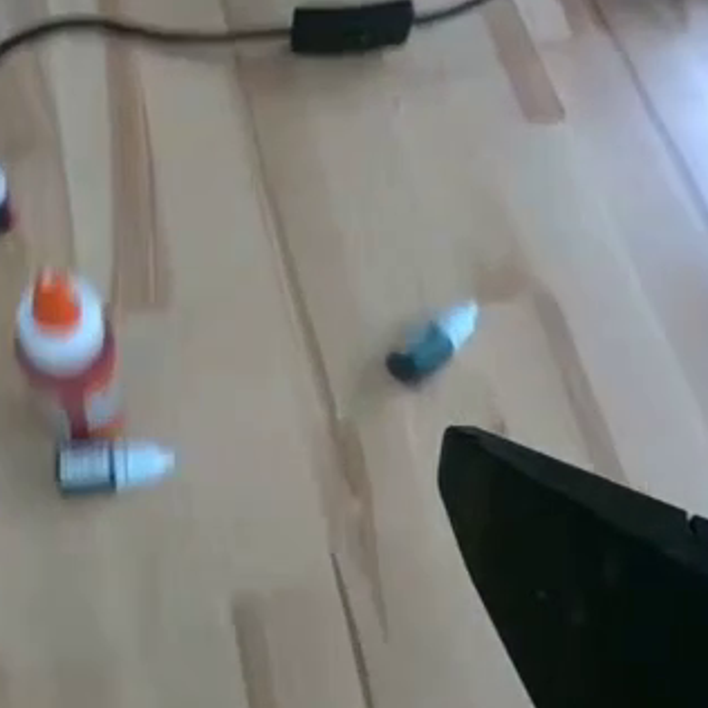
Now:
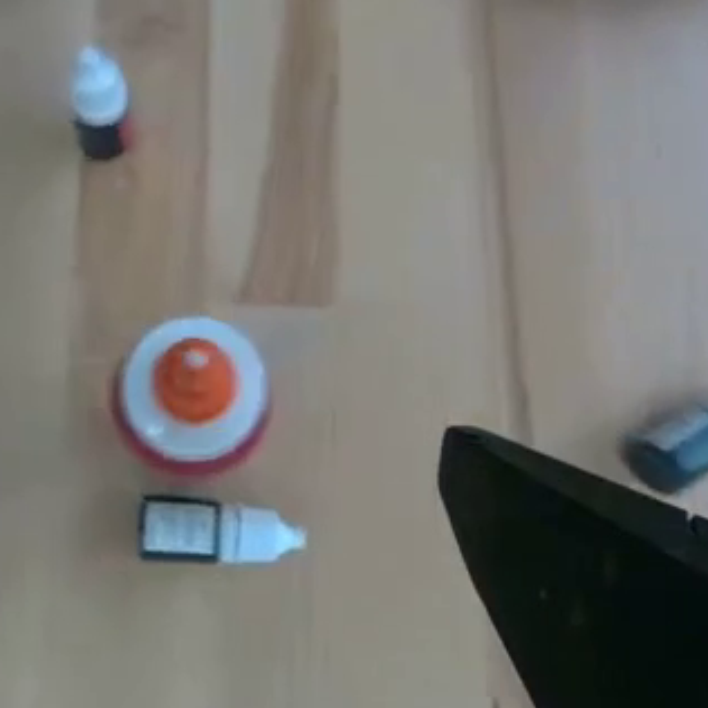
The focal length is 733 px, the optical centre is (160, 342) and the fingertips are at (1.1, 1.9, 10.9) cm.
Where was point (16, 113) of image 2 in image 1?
out of view
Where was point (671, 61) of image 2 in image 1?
[372, 116]
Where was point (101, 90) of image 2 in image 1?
out of view
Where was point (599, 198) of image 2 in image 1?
[340, 204]
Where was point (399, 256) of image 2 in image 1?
[214, 264]
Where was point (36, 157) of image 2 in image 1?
out of view
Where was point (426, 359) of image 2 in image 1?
[244, 328]
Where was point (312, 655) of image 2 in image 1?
[194, 543]
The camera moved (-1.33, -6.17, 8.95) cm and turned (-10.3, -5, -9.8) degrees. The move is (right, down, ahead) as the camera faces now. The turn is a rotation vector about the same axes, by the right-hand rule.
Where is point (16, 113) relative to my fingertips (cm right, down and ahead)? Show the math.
In image 1: out of view, so can't triangulate
Estimated depth ≈ 25.6 cm
Right of the camera = (x - centre x) · depth / focal length = (16 - 160) · 25.6 / 733 = -5.0 cm
Down from the camera = (y - centre y) · depth / focal length = (113 - 342) · 25.6 / 733 = -8.0 cm
From the fingertips = (right, down, depth) - fingertips = (-5.0, -8.0, 25.6) - (1.1, 1.9, 10.9) = (-6.1, -9.9, 14.7) cm
Would the fingertips close on that exact spot? no
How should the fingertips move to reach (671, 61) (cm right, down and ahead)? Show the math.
In image 1: (372, 116)
Lens distortion: small
Corrected for the turn = (372, 116) rotated by (10.3, 5, 9.8) degrees = (513, 3)
Disparity in x = 513 - 671 = -158 px
Pixels from centre = 513 - 160 = 353 px
Depth = (focal length · move right - pixels from centre · move ahead) / disparity = (733 · (-1.33) - 353 · 8.95) / (-158) = (-974.89 - 3159.35) / (-158) = -4134.24 / (-158) = 26.2 cm
Right of the camera ≈ 18.5 cm
Down from the camera ≈ -10.2 cm
From the fingertips = (right, down, depth) - fingertips = (18.5, -10.2, 26.2) - (1.1, 1.9, 10.9) = (17.4, -12.1, 15.3) cm
Would the fingertips close on that exact spot? no
